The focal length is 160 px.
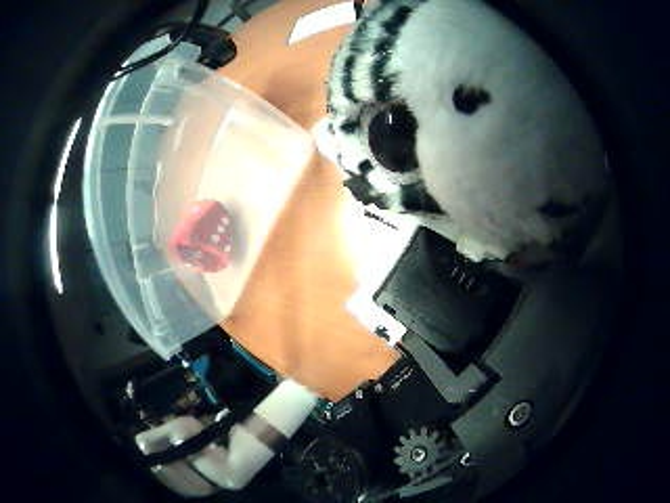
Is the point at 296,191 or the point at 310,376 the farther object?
the point at 310,376

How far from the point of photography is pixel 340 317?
0.169 meters

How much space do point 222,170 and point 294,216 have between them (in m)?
0.094

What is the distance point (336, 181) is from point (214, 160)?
10.6 cm

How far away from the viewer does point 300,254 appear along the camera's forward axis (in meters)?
0.180

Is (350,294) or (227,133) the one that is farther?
(350,294)

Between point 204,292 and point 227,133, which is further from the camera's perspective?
point 204,292

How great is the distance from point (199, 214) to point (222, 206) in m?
0.021

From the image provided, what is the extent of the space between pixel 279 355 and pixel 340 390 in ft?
0.408

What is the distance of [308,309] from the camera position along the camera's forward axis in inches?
7.42

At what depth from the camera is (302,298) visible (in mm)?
190

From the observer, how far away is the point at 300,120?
150 millimetres

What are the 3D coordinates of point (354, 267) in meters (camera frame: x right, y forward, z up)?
(0.022, 0.152, -0.020)

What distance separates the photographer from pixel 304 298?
18.9 cm

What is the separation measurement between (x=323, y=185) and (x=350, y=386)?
0.891 ft

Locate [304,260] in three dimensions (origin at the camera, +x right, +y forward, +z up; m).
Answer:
(-0.031, 0.179, -0.016)

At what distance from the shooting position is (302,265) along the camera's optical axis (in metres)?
0.181

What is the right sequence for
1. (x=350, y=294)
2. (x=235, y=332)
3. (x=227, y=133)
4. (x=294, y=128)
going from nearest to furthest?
(x=227, y=133), (x=294, y=128), (x=350, y=294), (x=235, y=332)

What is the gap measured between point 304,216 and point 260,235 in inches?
2.51

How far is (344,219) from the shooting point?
15.0 centimetres

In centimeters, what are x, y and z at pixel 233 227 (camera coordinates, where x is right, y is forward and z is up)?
(-9.9, 14.1, 1.9)

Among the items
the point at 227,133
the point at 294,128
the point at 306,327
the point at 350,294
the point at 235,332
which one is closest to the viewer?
the point at 227,133

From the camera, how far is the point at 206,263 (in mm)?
137
